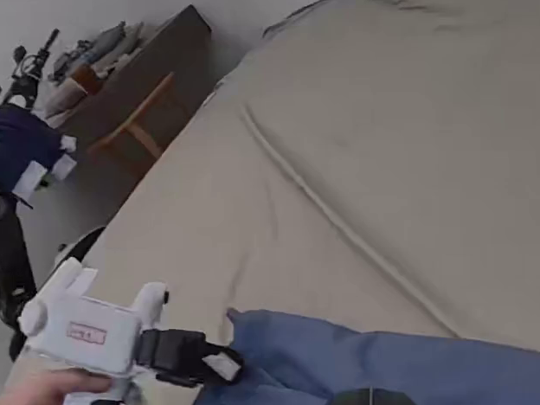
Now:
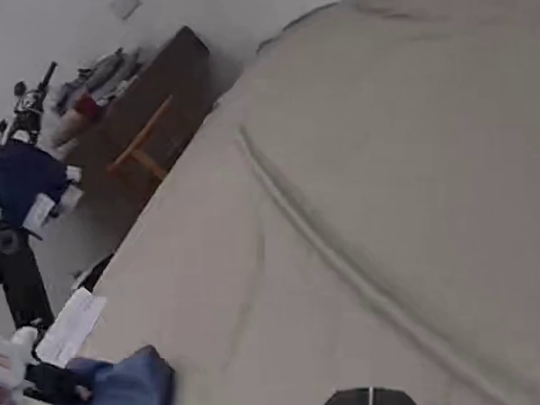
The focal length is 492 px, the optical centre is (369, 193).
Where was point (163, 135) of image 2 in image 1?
[160, 111]
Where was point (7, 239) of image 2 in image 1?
out of view
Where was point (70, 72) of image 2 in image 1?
[70, 42]
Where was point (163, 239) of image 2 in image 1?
[159, 212]
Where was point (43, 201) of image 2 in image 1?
[35, 168]
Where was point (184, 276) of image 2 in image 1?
[183, 248]
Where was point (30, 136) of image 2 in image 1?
[27, 101]
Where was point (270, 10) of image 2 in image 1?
out of view
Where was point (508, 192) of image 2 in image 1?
[531, 177]
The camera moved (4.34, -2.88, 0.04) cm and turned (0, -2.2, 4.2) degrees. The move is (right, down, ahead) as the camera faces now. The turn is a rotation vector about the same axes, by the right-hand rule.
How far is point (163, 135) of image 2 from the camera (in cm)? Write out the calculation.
In image 1: (160, 111)
Lens distortion: too large to triangulate
Estimated depth ≈ 167.7 cm
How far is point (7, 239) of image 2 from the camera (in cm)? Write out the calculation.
In image 1: out of view, so can't triangulate
Estimated depth ≈ 142.7 cm
